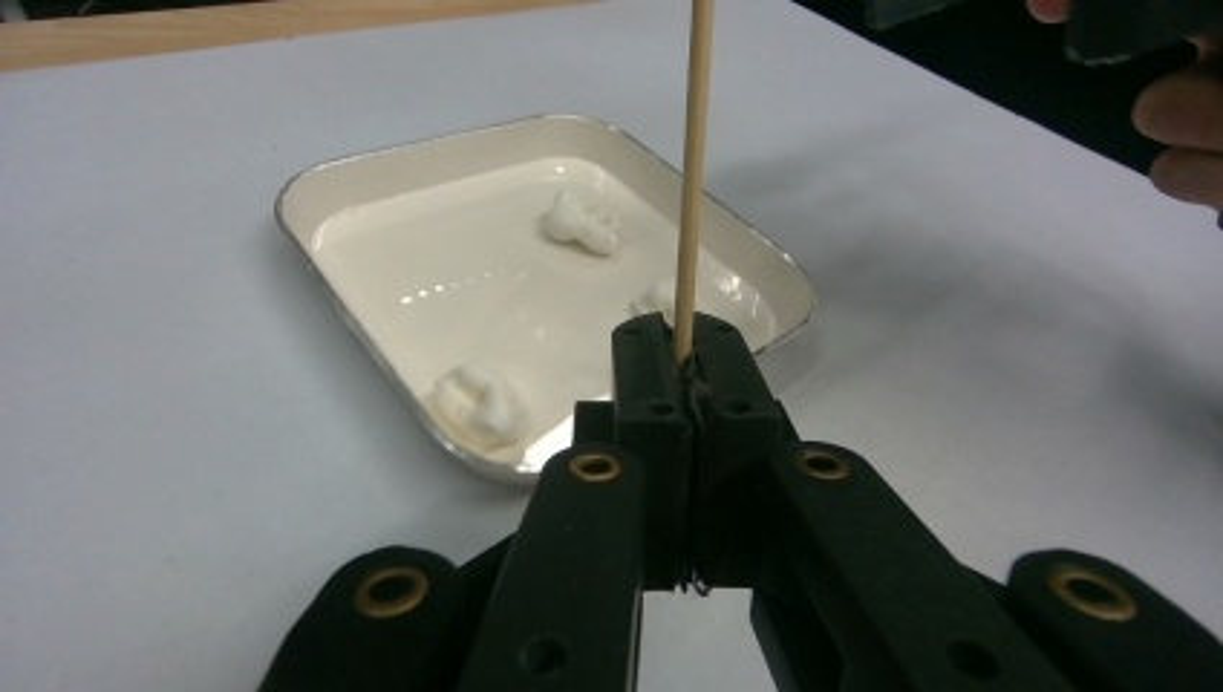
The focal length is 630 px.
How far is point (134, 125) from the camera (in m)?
0.247
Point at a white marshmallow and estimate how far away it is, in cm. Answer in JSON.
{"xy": [584, 223], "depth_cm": 23.4}
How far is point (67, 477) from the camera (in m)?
0.150
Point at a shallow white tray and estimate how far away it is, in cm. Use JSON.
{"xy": [465, 292], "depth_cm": 21.5}
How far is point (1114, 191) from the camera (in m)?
0.392
